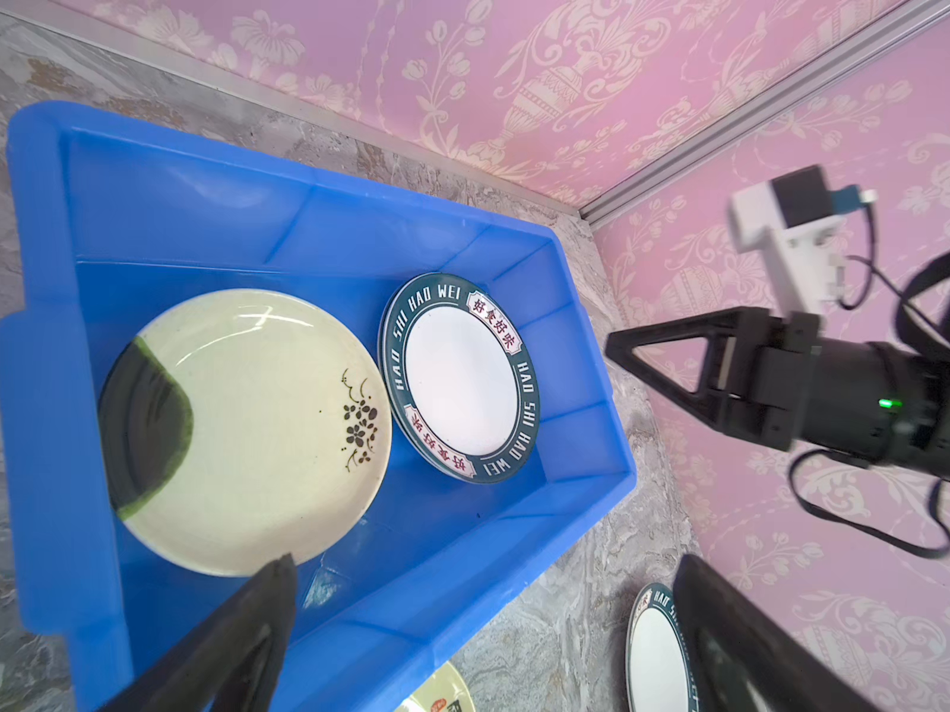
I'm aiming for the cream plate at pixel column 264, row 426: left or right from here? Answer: left
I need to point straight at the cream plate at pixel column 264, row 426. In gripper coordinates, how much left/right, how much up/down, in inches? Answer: left by 5.0, then down by 2.2
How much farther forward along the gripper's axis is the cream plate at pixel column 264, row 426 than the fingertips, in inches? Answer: 5.2
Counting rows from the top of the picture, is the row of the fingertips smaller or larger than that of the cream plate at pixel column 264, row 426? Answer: larger
